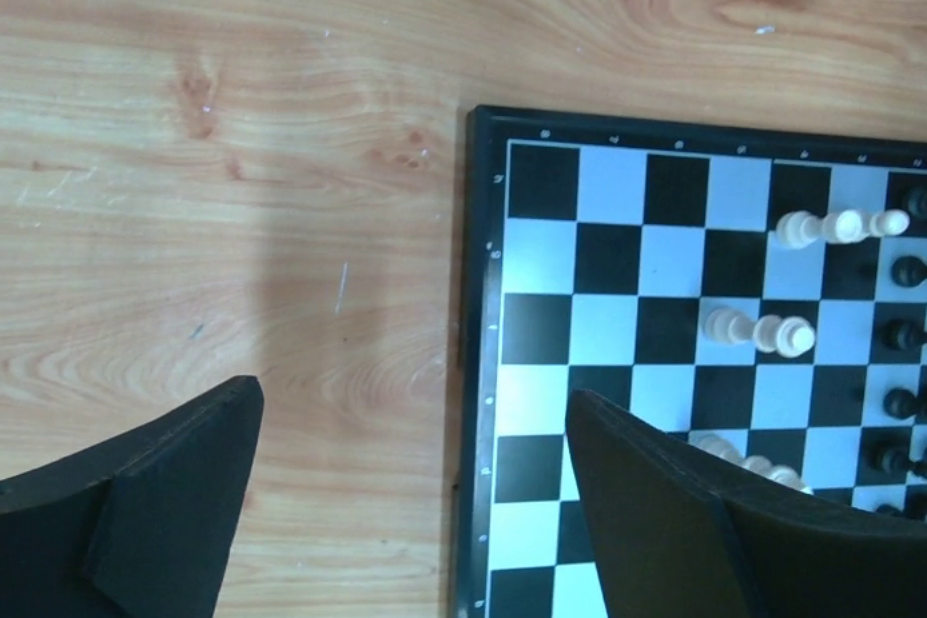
- fingertips to the board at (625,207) along approach axis: 123mm
- lateral correction for the board: right
